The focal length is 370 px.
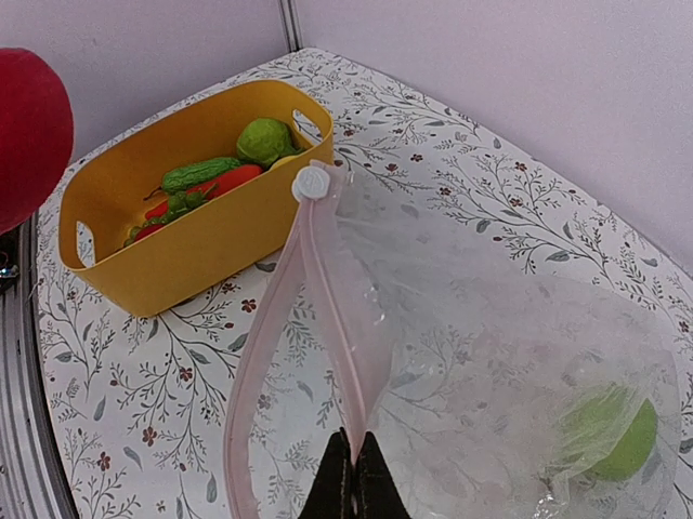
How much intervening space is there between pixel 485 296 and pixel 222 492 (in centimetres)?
30.3

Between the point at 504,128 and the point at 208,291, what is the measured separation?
469 millimetres

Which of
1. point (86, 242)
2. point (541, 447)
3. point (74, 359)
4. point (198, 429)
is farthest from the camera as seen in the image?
point (86, 242)

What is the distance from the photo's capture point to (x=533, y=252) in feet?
1.222

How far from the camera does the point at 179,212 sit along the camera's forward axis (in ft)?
1.288

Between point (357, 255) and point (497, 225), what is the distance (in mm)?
166

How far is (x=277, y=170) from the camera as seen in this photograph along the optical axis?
0.313 meters

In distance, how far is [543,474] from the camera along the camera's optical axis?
237 millimetres

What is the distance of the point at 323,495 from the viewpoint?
0.064 meters

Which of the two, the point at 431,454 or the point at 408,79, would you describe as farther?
the point at 408,79

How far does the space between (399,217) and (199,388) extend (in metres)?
0.282

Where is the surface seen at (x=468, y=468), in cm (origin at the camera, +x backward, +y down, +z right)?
(-25.0, 16.9, 9.6)

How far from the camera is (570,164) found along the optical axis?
0.436 m

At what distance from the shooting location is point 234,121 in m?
0.460

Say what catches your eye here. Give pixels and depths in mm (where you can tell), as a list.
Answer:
- yellow tub [183,234]: 297 mm
- clear bag [509,368]
- pink zipper strip [344,356]

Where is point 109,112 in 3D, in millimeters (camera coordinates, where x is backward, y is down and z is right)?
(-642, -312, -514)

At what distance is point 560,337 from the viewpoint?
12.05 inches

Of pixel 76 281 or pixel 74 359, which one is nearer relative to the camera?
pixel 74 359
